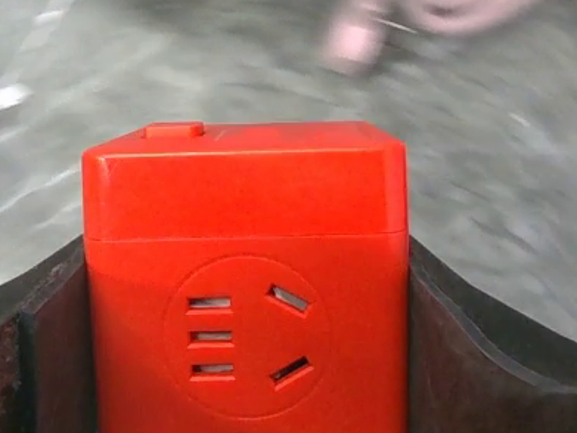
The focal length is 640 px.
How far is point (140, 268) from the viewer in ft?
0.377

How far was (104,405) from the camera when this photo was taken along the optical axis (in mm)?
122

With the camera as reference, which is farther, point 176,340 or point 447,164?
point 447,164

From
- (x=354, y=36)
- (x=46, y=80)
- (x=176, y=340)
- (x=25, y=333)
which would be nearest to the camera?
(x=25, y=333)

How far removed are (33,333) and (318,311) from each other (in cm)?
4.9

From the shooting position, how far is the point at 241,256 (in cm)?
11.5

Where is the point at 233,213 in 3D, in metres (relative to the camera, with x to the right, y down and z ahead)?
(-0.010, -0.001, 0.113)

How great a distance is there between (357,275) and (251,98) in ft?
0.637

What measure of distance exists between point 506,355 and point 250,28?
0.803ft

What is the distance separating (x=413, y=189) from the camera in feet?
0.978

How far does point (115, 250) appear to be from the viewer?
11.4 centimetres

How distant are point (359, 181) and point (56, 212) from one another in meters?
0.218

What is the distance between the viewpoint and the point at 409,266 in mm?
118

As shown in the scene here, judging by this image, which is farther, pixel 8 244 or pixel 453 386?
pixel 8 244

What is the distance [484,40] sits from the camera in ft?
0.978

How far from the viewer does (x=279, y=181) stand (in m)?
0.112

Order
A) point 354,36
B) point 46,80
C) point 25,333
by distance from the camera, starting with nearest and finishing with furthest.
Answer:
point 25,333
point 354,36
point 46,80

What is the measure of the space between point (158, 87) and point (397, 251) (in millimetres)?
207

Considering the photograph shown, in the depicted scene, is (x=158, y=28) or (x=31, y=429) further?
(x=158, y=28)

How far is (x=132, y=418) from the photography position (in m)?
0.123

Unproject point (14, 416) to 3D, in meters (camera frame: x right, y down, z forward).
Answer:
(-0.037, 0.026, 0.087)

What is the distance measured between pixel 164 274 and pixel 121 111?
0.197m

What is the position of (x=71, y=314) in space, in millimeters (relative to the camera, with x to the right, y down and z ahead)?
(-37, 16, 109)
